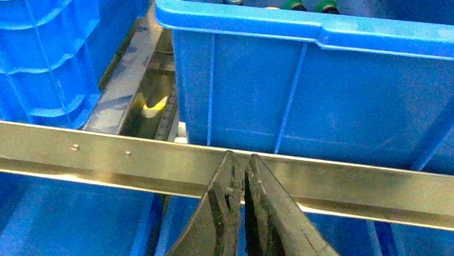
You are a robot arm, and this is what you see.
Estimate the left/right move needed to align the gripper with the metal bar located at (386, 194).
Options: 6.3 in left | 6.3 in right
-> 6.3 in right
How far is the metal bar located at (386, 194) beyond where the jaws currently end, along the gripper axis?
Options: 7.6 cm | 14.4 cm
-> 14.4 cm
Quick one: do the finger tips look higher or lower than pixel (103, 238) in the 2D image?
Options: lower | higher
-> higher
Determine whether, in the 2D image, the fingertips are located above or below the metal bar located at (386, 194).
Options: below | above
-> above
